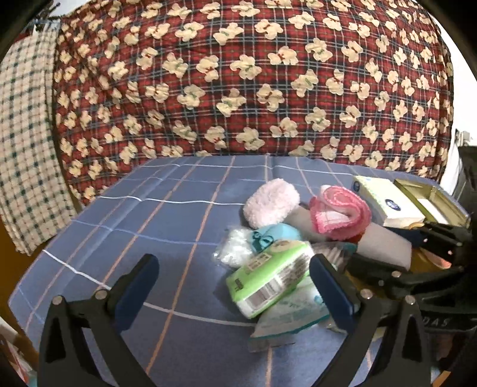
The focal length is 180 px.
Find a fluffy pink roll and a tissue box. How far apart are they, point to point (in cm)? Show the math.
Fluffy pink roll: pixel (269, 202), depth ≈ 21.2 cm
Tissue box: pixel (387, 199), depth ≈ 19.5 cm
Gap in the image plane ≈ 18.2 cm
Depth gap = 21.2 − 19.5 = 1.7 cm
Distance = √(gap in the image plane² + depth gap²) = √(18.2² + 1.7²) = 18.3 cm
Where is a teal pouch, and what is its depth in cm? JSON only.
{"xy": [273, 235], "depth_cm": 17.9}
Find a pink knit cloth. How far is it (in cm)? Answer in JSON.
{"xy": [340, 211], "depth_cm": 15.7}
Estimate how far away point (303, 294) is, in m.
0.113
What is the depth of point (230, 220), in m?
0.253
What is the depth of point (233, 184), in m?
0.356
